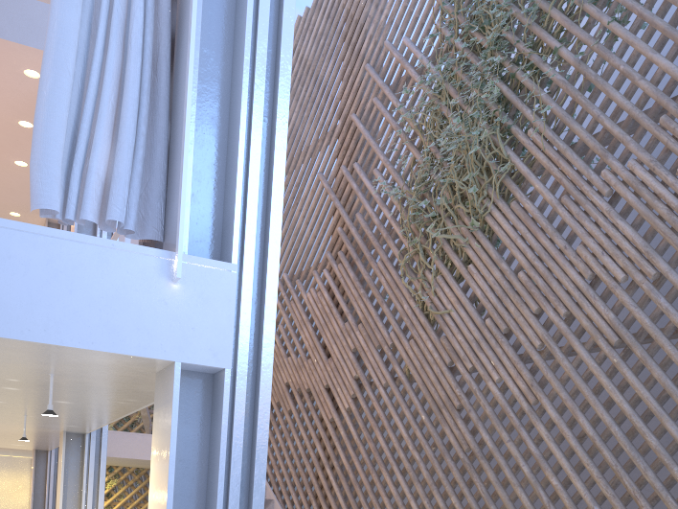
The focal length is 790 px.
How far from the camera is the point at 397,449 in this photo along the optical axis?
12.3 ft

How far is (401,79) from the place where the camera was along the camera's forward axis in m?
4.67

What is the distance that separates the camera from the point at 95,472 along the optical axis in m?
2.89

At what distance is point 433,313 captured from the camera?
3.75 m

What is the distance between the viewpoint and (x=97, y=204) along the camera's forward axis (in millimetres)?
1360

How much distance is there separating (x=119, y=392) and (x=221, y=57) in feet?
2.16

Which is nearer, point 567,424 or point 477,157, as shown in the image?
point 567,424

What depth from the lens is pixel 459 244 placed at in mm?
3683

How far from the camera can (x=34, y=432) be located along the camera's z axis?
307 cm

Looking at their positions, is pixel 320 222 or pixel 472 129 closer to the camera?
pixel 472 129

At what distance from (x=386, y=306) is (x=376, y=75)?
1.27 metres

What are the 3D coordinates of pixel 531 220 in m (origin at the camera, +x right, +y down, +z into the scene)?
(0.76, -0.12, 3.33)

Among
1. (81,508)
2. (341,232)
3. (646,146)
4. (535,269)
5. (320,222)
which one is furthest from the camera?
(320,222)

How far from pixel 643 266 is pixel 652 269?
0.04m

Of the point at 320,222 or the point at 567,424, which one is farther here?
the point at 320,222

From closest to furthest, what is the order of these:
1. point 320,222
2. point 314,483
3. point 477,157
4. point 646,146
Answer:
1. point 646,146
2. point 477,157
3. point 314,483
4. point 320,222

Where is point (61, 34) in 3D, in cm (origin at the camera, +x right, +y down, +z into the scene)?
(-42, -31, 139)

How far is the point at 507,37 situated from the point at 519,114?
33cm

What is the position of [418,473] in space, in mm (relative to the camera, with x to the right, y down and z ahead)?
(383, 1001, 3662)

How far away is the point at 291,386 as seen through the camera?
4851 millimetres

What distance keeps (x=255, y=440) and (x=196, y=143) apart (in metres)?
0.49

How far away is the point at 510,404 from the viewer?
3238mm

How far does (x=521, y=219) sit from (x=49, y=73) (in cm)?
234
